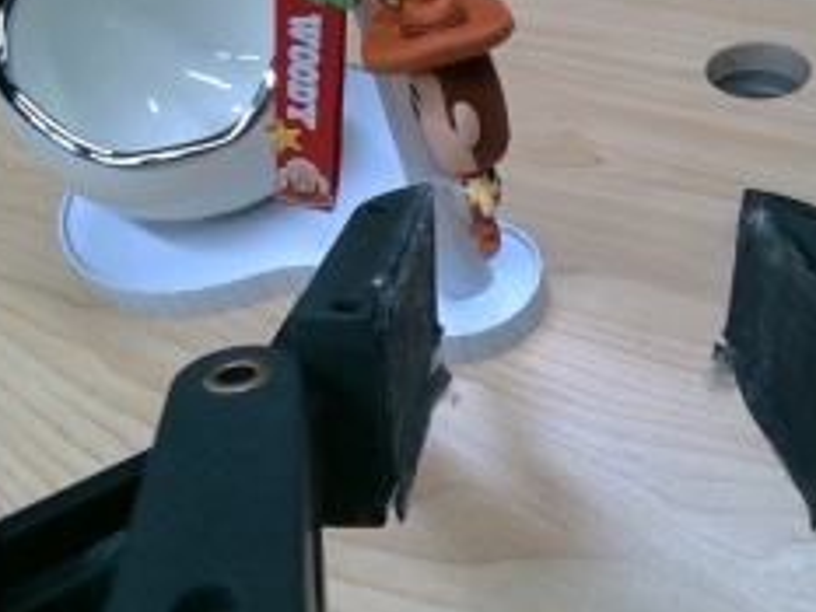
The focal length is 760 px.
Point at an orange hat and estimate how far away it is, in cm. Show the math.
Pixel: (450, 22)
Opposite edges: (361, 43), (499, 2)
Apparent size = sqrt((499 - 361)**2 + (43 - 2)**2) = 144 px
Real size ~ 3.4 cm
Distance from the camera = focal length * real size / apparent size = 760 * 3.4 / 144 = 17.9 cm
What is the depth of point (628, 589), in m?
0.208
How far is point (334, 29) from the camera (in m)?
0.187
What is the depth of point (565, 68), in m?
0.396
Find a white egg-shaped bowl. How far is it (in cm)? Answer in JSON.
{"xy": [134, 12], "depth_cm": 33.2}
